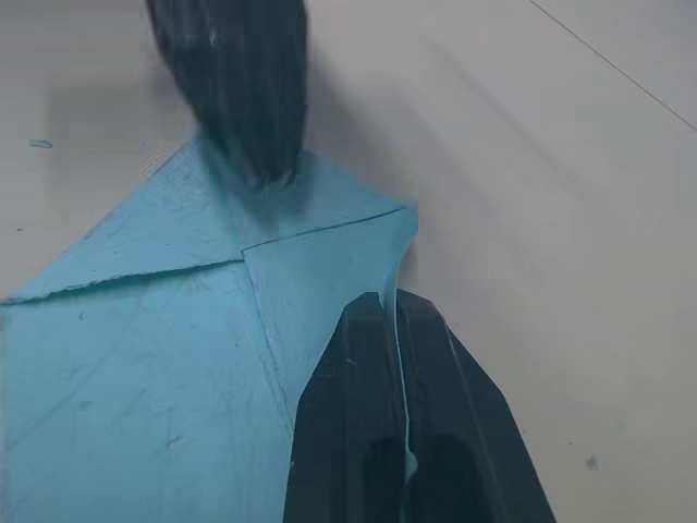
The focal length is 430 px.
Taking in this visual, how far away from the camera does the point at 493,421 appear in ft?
0.207

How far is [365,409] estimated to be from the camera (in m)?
0.063

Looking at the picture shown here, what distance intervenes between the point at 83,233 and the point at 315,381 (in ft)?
0.254

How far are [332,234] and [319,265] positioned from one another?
0.012 m

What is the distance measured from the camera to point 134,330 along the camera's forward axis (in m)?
0.095

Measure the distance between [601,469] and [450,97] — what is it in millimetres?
155

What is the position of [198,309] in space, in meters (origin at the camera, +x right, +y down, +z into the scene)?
(-0.035, 0.012, 0.100)

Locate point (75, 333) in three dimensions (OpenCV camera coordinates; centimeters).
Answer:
(-5.9, 1.6, 9.1)

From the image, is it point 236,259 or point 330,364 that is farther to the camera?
point 236,259

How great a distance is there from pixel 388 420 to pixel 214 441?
0.040 m

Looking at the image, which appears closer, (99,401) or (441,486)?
(441,486)

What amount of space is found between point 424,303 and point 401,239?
0.044 metres

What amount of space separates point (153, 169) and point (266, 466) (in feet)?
0.300

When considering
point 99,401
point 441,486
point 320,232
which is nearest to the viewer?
point 441,486

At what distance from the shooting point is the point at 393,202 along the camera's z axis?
0.136m

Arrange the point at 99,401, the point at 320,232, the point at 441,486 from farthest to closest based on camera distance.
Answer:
the point at 320,232, the point at 99,401, the point at 441,486

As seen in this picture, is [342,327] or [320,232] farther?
[320,232]

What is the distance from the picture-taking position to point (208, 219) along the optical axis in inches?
4.60

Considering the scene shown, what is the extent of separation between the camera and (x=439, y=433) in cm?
6.0

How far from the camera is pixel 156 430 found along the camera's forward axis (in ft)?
0.274

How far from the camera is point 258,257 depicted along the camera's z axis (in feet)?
0.358

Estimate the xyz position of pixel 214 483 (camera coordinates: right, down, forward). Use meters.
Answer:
(-0.025, 0.041, 0.078)

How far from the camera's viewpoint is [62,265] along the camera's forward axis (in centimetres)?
10.0
